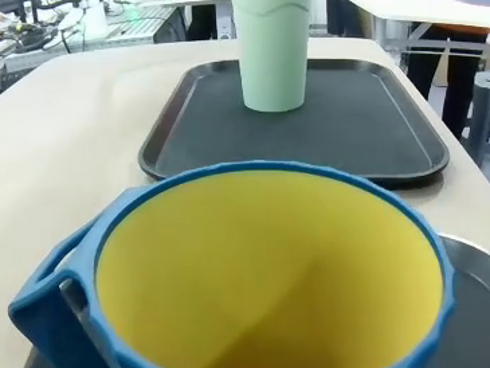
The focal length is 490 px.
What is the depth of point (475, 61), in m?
1.767
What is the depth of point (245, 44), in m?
0.471
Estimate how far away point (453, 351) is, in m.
0.233
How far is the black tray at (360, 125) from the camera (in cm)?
49.5
